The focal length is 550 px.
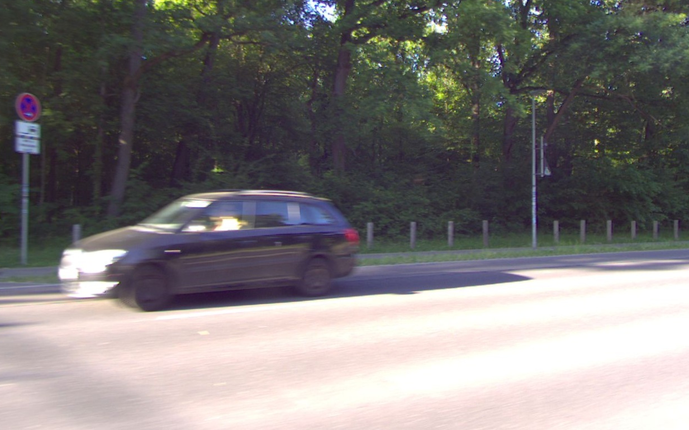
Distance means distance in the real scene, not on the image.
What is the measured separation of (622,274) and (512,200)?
1477 cm

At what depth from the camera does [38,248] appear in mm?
14028

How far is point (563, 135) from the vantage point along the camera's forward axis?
30588 millimetres

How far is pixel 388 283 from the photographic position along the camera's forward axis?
906cm

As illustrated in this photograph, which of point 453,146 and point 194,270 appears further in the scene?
point 453,146

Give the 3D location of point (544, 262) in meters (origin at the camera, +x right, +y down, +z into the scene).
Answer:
(4.33, 0.99, 12.18)

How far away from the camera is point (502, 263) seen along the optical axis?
39.2 ft

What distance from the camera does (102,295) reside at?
7460 mm

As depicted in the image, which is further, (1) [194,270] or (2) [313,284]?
(2) [313,284]

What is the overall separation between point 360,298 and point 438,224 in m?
13.9

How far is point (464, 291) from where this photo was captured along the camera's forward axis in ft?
27.9

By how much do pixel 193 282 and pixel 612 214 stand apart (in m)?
27.1

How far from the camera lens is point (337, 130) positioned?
20.9m

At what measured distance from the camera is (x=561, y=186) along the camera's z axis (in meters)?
27.0

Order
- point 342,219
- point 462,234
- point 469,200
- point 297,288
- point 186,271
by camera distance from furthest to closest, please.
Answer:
point 469,200
point 462,234
point 342,219
point 297,288
point 186,271

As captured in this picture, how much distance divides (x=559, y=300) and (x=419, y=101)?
8.29 metres

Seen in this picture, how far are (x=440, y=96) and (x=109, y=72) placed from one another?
24693 millimetres

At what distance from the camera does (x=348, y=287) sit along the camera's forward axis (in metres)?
8.50

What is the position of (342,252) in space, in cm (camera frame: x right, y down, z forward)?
(-4, 54, 840)

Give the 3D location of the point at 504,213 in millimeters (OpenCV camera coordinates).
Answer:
(7594, -70, 26547)

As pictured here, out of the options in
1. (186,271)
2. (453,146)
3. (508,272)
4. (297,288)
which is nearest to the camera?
(186,271)

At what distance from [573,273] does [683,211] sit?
22.5m

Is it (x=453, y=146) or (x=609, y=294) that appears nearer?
(x=609, y=294)
